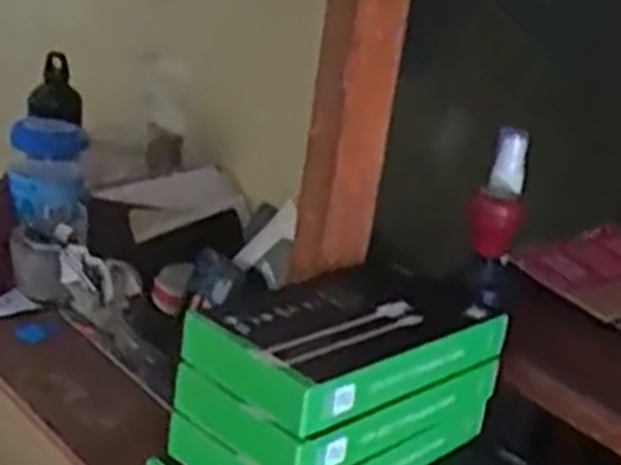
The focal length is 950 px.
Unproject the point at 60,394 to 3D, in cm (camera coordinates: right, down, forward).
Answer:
(-23.8, 15.4, 90.6)

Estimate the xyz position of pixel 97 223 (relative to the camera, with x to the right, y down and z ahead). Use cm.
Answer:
(-23.6, -1.0, 105.3)

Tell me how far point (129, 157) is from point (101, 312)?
0.794ft

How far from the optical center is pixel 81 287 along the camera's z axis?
3.383ft

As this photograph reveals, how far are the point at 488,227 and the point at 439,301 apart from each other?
0.064m

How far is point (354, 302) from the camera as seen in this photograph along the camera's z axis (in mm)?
511

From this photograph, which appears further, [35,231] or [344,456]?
[35,231]

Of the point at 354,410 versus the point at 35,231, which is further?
the point at 35,231

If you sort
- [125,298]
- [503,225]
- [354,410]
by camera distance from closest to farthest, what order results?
[354,410] → [503,225] → [125,298]

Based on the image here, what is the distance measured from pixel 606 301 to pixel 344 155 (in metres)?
0.200

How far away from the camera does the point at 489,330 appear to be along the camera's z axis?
51.6 cm

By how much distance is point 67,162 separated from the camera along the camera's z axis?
1.158 meters

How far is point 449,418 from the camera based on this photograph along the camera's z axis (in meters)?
0.508

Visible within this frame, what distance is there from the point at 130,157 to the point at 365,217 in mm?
681

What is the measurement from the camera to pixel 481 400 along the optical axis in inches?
20.62

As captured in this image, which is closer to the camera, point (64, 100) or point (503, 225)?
point (503, 225)

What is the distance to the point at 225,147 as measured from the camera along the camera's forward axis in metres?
1.223

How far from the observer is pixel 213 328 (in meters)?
0.459

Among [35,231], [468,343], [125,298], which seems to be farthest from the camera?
[35,231]

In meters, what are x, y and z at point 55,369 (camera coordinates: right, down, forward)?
(-0.241, 0.130, 0.900)

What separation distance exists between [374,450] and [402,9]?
23.4 centimetres

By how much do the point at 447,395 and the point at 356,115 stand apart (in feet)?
0.522

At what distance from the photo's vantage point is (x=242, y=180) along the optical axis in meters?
1.255
